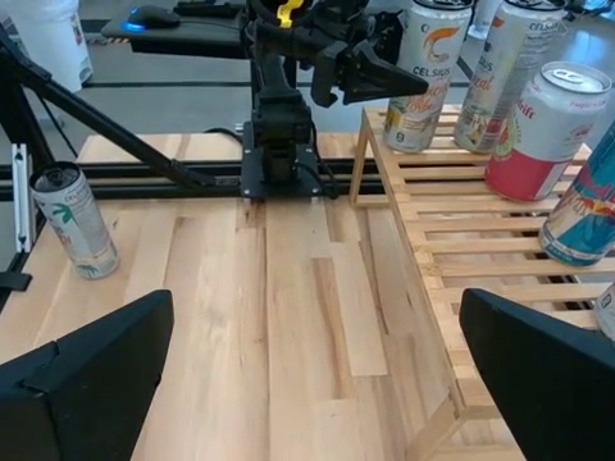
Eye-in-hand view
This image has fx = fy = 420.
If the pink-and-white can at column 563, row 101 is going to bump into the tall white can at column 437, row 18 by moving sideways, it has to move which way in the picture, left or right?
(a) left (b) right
a
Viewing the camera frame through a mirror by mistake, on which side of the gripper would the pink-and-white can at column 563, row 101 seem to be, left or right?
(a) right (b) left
b
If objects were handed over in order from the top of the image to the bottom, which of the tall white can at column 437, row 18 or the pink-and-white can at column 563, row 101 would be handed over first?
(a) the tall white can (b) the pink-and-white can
a
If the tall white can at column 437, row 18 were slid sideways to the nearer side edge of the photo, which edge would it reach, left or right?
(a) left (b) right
b
